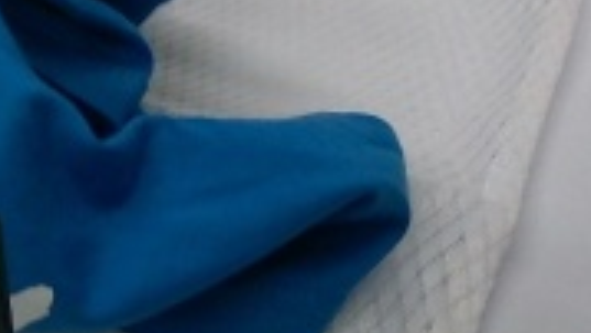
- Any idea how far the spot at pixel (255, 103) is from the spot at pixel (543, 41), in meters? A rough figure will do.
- 0.10 meters
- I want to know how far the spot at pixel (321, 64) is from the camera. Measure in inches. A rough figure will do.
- 10 inches
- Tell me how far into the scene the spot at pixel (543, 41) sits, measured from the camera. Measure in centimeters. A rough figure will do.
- 25 centimeters
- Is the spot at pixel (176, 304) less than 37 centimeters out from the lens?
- yes
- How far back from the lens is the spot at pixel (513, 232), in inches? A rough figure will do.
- 8 inches
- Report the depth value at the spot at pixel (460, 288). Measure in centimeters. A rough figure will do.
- 18 centimeters
